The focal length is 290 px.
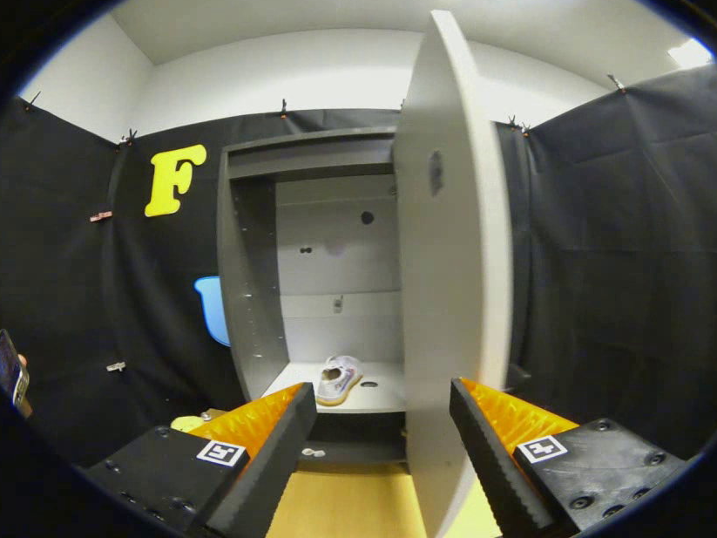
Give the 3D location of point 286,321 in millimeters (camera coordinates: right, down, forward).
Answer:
(-216, 177, 818)

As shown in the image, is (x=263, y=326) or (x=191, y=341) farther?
(x=191, y=341)

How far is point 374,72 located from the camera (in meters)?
0.976

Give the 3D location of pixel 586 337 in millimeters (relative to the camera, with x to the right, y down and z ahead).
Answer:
(855, 311, 800)

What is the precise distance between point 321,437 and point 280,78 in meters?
1.536

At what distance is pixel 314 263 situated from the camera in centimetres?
79.5

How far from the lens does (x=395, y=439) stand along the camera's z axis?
60.8cm

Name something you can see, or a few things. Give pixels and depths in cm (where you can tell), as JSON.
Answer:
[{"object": "grey shoe cabinet", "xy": [252, 287], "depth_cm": 61.8}, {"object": "white shoe", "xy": [338, 378], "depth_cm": 64.1}, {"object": "phone", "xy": [8, 370]}, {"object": "light wooden floor", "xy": [343, 514]}]

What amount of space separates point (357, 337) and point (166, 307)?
2.391 feet

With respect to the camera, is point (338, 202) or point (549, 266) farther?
point (549, 266)

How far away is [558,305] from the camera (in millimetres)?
982

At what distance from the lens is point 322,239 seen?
2.584 ft

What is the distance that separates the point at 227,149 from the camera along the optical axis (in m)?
0.496

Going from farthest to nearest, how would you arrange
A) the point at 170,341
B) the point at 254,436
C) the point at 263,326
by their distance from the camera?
the point at 170,341 > the point at 263,326 > the point at 254,436

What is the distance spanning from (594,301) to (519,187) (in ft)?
2.237

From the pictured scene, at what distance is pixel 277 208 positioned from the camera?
2.588 ft

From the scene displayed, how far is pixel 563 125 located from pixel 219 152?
1366 millimetres

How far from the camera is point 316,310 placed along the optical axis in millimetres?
808
